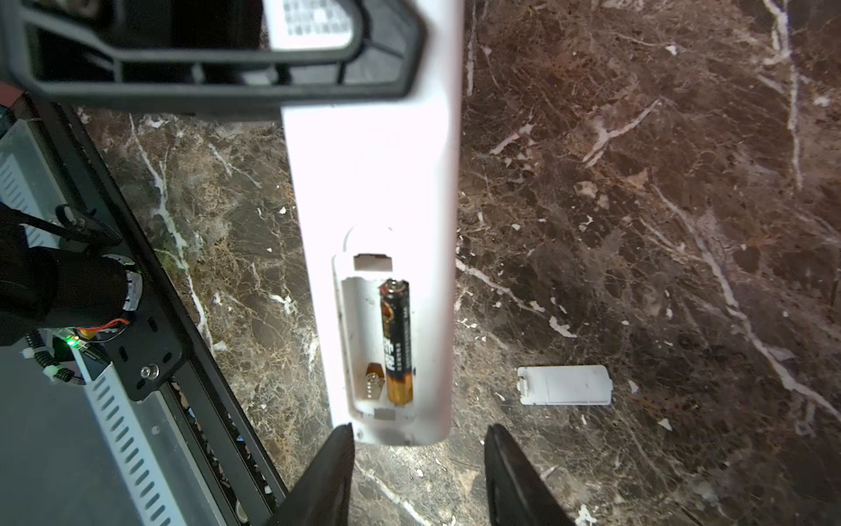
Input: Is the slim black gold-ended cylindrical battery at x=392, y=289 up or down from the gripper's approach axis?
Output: up
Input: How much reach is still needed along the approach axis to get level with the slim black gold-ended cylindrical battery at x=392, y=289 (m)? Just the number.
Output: 0.018
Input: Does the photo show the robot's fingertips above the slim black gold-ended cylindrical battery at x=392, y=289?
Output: no
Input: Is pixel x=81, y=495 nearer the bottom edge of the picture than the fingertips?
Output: yes
